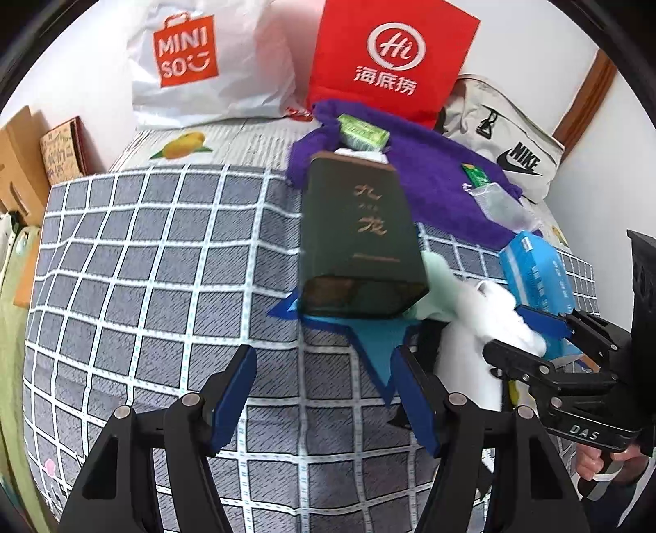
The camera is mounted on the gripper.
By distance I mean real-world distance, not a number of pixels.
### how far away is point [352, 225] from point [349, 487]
6.8 inches

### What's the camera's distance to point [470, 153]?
13.7 inches

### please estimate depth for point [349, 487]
5.0 inches

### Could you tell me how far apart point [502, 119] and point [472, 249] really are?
12.2 inches

